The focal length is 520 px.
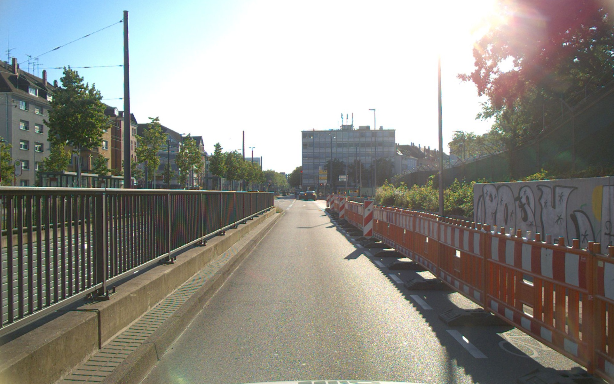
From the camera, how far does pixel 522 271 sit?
5.38 meters

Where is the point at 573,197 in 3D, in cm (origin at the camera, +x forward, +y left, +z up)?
(956, -484, -15)

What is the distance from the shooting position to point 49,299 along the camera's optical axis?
3862 mm

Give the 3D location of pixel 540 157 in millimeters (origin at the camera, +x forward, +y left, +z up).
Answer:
(15555, -6894, 906)

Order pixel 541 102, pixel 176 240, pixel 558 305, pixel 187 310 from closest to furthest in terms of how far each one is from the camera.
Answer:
pixel 558 305 < pixel 187 310 < pixel 176 240 < pixel 541 102

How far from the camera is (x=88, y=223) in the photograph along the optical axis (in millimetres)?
4632

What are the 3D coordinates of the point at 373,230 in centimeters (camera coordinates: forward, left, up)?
(1553, -185, -120)

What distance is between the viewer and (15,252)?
3464 millimetres

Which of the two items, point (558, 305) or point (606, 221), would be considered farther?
point (606, 221)

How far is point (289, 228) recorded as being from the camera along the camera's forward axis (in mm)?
21636

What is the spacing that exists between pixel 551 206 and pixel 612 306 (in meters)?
7.01

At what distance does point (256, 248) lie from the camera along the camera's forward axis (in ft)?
45.4

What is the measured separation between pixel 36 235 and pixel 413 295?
5.39 meters

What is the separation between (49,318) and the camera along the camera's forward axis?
4107 millimetres

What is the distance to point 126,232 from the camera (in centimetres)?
559

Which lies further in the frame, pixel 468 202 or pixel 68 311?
pixel 468 202

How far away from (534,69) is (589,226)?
58.1 feet

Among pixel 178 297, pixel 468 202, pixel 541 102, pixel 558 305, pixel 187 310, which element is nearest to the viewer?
pixel 558 305

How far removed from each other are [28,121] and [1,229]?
277 ft

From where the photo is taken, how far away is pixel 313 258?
1177 centimetres

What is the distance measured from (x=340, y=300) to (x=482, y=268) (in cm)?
200

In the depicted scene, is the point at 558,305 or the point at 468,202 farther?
the point at 468,202

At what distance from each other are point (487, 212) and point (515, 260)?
881cm
